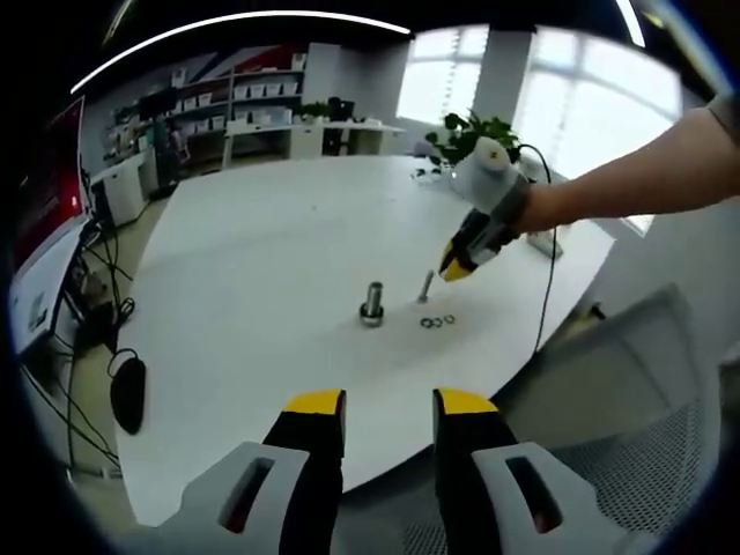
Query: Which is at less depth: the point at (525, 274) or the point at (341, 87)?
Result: The point at (525, 274).
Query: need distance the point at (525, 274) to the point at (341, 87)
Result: 5.29 m.
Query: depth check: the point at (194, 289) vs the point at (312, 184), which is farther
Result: The point at (312, 184).
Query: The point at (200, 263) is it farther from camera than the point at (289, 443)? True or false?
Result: True.
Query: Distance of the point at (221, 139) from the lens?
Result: 3.37 m.
